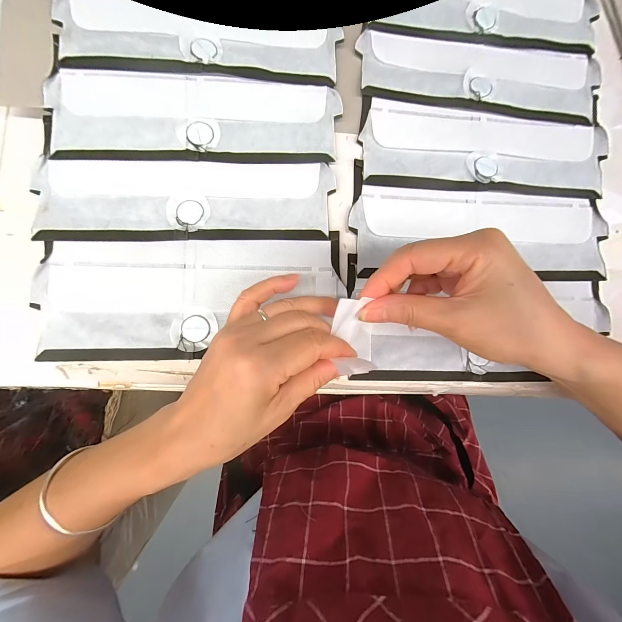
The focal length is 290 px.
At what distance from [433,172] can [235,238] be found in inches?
7.47

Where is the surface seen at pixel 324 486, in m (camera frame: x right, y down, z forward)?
(0.012, 0.155, 0.255)

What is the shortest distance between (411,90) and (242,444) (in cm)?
33.3

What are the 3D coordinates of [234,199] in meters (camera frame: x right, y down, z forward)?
(-0.067, -0.097, 0.249)

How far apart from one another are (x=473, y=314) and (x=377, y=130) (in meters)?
0.197

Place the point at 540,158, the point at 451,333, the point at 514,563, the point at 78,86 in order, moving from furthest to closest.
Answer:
the point at 540,158, the point at 78,86, the point at 514,563, the point at 451,333

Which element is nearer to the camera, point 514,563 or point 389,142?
point 514,563

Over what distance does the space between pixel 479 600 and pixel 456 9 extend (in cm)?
48.4

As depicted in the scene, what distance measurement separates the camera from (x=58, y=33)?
0.784 feet

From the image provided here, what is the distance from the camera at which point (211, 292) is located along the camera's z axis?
0.238 meters

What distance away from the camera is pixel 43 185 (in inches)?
9.11

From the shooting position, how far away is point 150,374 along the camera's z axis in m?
0.228

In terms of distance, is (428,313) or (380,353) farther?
(380,353)

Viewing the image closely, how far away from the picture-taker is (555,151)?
278mm

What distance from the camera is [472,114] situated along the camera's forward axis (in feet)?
0.909

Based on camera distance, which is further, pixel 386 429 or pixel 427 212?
pixel 386 429

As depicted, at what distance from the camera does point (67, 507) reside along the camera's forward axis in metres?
0.199

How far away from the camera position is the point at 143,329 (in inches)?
8.99

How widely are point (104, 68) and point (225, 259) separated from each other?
188 millimetres

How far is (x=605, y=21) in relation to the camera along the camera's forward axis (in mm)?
331

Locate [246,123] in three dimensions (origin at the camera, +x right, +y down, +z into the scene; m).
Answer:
(-0.056, -0.164, 0.251)

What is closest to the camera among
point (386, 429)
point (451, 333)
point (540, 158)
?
point (451, 333)

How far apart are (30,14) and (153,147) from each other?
0.475ft
